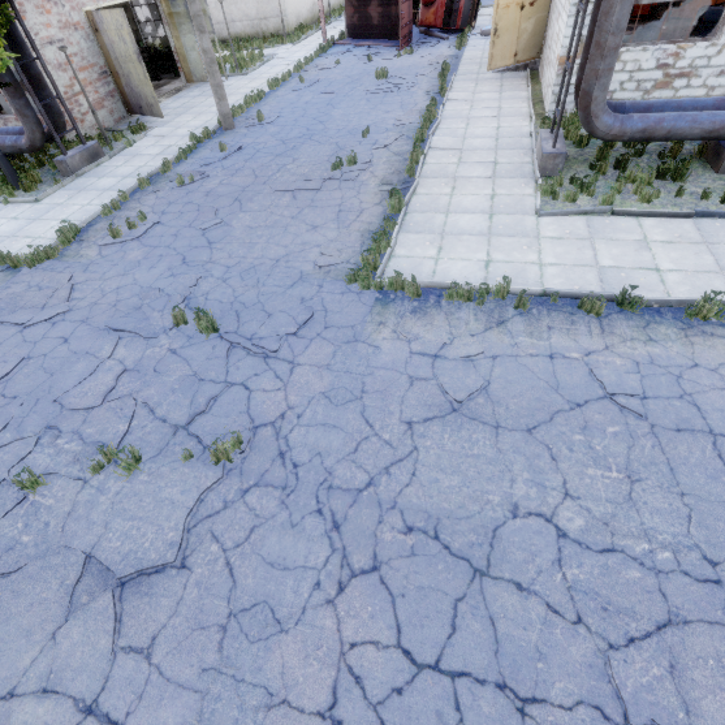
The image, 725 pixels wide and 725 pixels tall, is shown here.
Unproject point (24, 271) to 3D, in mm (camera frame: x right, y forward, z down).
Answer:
(-8414, 9972, -2264)

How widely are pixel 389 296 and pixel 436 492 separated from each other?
4049 millimetres

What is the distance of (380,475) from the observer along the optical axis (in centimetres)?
541

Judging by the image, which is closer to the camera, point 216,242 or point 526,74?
point 216,242

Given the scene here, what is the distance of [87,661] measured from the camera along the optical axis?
419 cm

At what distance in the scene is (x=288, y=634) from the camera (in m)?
4.25

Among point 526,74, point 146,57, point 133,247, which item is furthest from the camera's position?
point 146,57

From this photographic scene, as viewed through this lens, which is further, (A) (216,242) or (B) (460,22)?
(B) (460,22)

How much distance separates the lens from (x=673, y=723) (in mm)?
3611

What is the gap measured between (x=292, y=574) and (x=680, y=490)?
4.57 m

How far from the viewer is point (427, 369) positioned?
261 inches

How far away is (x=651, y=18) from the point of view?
2174 centimetres

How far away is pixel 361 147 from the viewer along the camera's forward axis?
13694 mm

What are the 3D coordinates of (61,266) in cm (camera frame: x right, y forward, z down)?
(-746, 998, -239)

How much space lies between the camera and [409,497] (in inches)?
204

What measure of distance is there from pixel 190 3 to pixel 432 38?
17302 mm

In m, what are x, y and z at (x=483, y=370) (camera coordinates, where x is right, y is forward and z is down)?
(1.85, 6.52, 0.12)

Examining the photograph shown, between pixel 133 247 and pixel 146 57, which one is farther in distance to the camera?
pixel 146 57

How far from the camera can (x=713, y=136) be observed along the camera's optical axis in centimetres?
966

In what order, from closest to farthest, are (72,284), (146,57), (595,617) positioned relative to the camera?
1. (595,617)
2. (72,284)
3. (146,57)

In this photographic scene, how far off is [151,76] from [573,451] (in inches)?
1243

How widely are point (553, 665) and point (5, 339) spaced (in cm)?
1041

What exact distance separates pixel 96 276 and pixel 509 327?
913 cm
